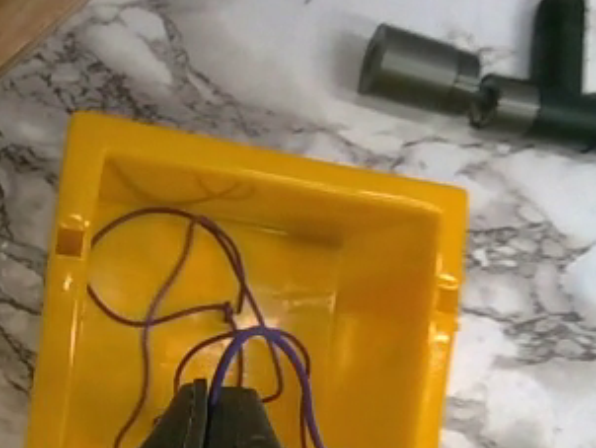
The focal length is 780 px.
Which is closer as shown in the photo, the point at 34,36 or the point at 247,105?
the point at 34,36

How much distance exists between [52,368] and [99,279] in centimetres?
8.1

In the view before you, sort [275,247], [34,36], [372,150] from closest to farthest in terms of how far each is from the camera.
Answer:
[34,36]
[275,247]
[372,150]

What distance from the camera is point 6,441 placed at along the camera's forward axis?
0.257 m

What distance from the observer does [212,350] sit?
0.282 meters

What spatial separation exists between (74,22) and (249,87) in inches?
2.69

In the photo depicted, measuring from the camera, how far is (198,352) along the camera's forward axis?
280 mm

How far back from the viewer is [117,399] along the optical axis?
0.268 meters

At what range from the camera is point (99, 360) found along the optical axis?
26.8cm

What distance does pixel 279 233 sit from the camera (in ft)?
0.966

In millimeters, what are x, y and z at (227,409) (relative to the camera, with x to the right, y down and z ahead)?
(-12, 31, 127)

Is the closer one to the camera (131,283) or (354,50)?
(131,283)

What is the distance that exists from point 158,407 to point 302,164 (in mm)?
110

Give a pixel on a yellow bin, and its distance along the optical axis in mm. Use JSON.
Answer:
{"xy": [377, 249], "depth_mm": 271}

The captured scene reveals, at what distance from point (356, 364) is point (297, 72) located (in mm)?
117

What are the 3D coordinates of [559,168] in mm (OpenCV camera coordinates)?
(113, -23, 346)

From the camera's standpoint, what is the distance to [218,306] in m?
0.283

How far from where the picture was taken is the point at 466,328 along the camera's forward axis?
32.2cm

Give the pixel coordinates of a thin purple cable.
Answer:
(255, 334)
